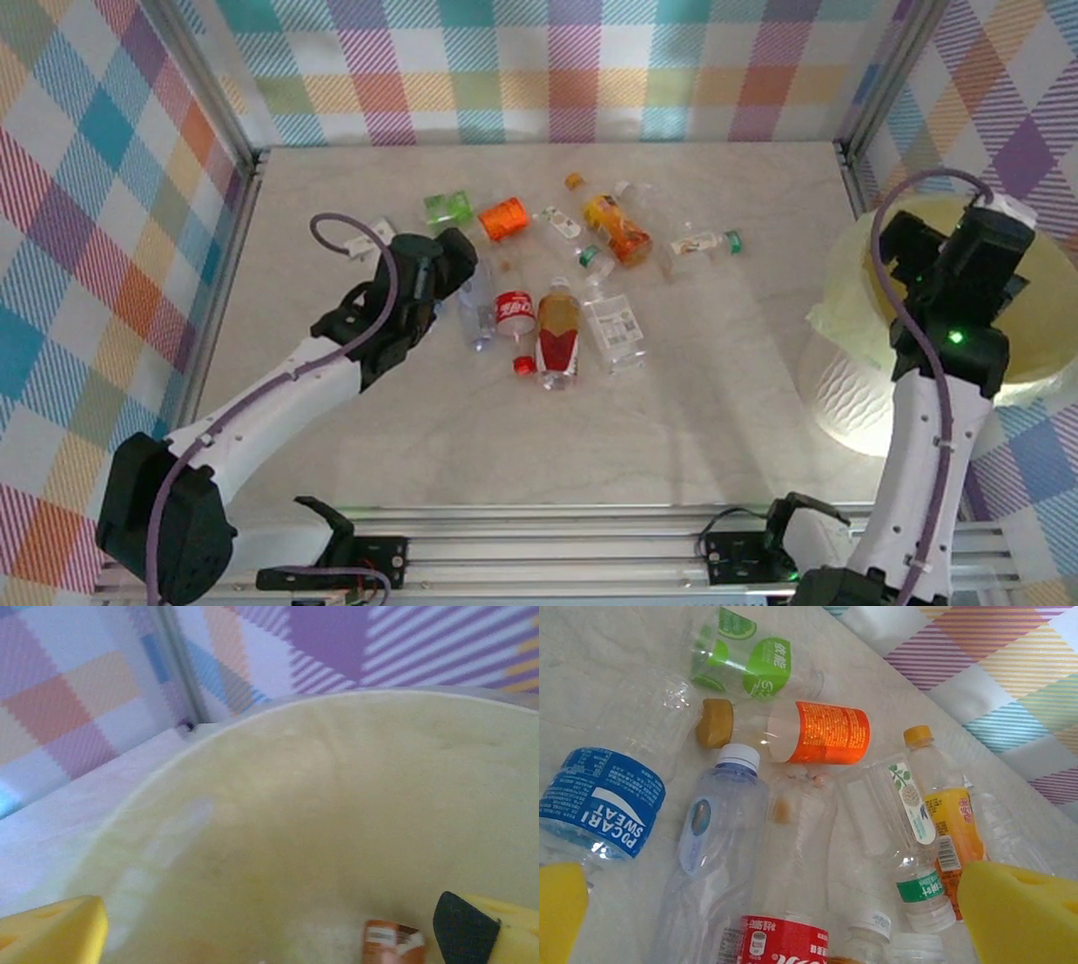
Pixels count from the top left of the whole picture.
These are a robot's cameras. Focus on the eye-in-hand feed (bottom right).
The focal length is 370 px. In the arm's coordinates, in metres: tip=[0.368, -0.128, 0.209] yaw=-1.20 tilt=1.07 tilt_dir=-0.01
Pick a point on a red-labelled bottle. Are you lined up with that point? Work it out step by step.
Red-labelled bottle: pixel (788, 944)
Spot straight below the gripper: (602, 918)
Gap right in the picture ≈ 0.098 m
Gap up in the picture ≈ -0.015 m
Picture right, in the arm's axes = (cos(yaw), sin(yaw)) = (cos(-1.20), sin(-1.20)) = (0.362, -0.932)
Picture up, in the arm's axes = (-sin(yaw), cos(yaw)) = (0.932, 0.362)
Move = gap right × picture right + gap up × picture up = 0.098 × (0.362, -0.932) + (-0.015) × (0.932, 0.362) = (0.021, -0.097) m
Goal = tip + move = (0.368, -0.128) + (0.021, -0.097) = (0.389, -0.225) m
Distance to move = √(0.021² + (-0.097)²) = 0.099 m
Lined up (within 0.02 m)? 0.099 ≥ 0.02, so no
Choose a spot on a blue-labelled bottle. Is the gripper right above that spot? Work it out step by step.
Blue-labelled bottle: pixel (599, 802)
Spot straight below the gripper: (602, 918)
Gap right in the picture ≈ -0.027 m
Gap up in the picture ≈ 0.050 m
Picture right, in the arm's axes = (cos(yaw), sin(yaw)) = (cos(-1.20), sin(-1.20)) = (0.362, -0.932)
Picture up, in the arm's axes = (-sin(yaw), cos(yaw)) = (0.932, 0.362)
Move = gap right × picture right + gap up × picture up = -0.027 × (0.362, -0.932) + 0.050 × (0.932, 0.362) = (0.037, 0.043) m
Goal = tip + move = (0.368, -0.128) + (0.037, 0.043) = (0.405, -0.085) m
Distance to move = √(0.037² + 0.043²) = 0.057 m
Lined up (within 0.02 m)? 0.057 ≥ 0.02, so no
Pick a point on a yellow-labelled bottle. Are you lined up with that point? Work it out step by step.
Yellow-labelled bottle: pixel (950, 816)
Spot straight below the gripper: (602, 918)
Gap right in the picture ≈ 0.302 m
Gap up in the picture ≈ 0.097 m
Picture right, in the arm's axes = (cos(yaw), sin(yaw)) = (cos(-1.20), sin(-1.20)) = (0.362, -0.932)
Picture up, in the arm's axes = (-sin(yaw), cos(yaw)) = (0.932, 0.362)
Move = gap right × picture right + gap up × picture up = 0.302 × (0.362, -0.932) + 0.097 × (0.932, 0.362) = (0.200, -0.246) m
Goal = tip + move = (0.368, -0.128) + (0.200, -0.246) = (0.568, -0.374) m
Distance to move = √(0.200² + (-0.246)²) = 0.317 m
Lined up (within 0.02 m)? 0.317 ≥ 0.02, so no
